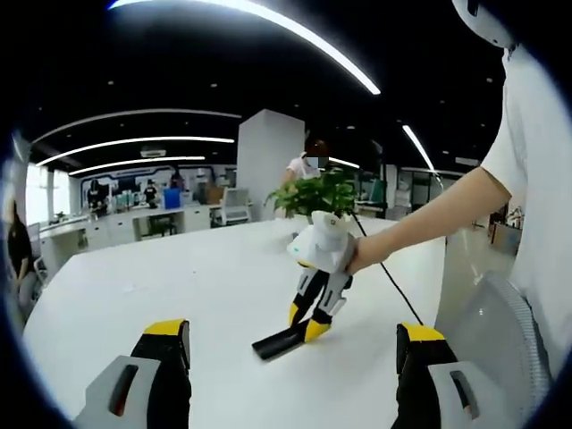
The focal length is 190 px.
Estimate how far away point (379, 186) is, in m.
1.716
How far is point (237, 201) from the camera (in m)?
2.478
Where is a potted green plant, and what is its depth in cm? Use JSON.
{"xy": [328, 192], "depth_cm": 70.7}
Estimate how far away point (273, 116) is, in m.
2.457
